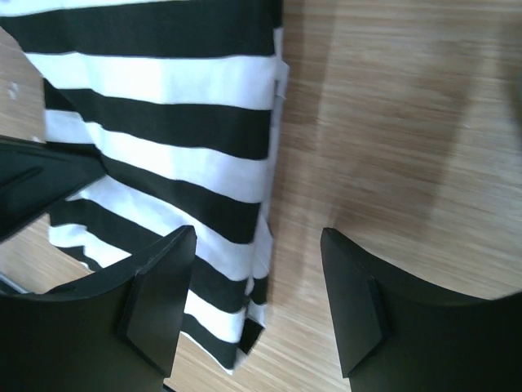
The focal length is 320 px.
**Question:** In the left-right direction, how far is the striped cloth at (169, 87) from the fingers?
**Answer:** About 37 mm left, I think.

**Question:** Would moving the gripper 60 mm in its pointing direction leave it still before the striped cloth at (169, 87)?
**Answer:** no

